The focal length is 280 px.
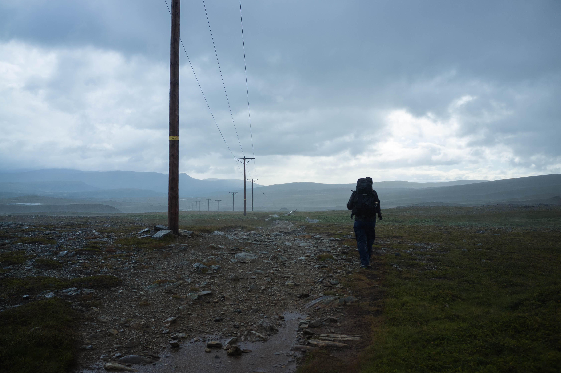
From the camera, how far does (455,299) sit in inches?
243

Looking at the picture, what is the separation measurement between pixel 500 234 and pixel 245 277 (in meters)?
17.5

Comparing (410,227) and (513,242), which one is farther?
(410,227)

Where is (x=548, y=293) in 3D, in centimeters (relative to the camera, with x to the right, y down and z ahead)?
(476, 190, 506)

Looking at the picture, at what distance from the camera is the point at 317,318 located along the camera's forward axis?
20.2 feet

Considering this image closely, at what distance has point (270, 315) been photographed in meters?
6.59

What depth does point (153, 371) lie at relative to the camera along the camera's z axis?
177 inches

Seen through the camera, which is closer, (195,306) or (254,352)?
(254,352)

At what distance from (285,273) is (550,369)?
7.64 meters

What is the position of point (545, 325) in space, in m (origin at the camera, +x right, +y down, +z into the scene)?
(3.64, 1.91, 3.91)

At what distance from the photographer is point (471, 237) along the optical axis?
16953mm

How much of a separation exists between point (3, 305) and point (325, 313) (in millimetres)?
6720

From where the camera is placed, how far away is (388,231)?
877 inches

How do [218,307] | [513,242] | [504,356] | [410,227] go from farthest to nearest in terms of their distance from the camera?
[410,227] → [513,242] → [218,307] → [504,356]

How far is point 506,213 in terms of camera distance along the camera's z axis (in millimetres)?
42344

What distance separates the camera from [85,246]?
11547 millimetres

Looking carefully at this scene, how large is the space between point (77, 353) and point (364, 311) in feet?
17.9

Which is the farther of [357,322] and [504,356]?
[357,322]

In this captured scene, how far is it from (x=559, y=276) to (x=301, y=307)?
20.8 feet

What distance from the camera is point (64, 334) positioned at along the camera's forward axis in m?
5.07

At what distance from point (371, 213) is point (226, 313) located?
19.2 feet

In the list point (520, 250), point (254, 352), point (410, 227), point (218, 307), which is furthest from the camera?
point (410, 227)

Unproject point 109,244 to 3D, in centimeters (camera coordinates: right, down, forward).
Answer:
(-745, 254, 1243)
